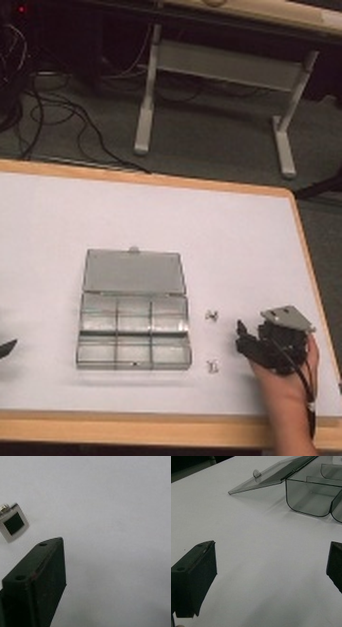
- viewer distance to the surface at (110,476): 6.7 inches.
- closer to viewer the surface at (84,592) vs the surface at (43,556): The surface at (43,556).
- the black-faced cufflink at (9,523) camera distance: 5.1 inches.
- depth at the surface at (156,566): 5.1 inches.
- more distant of the surface at (63,508) / the surface at (77,564): The surface at (63,508).
- depth reading for the surface at (74,544): 5.4 inches.
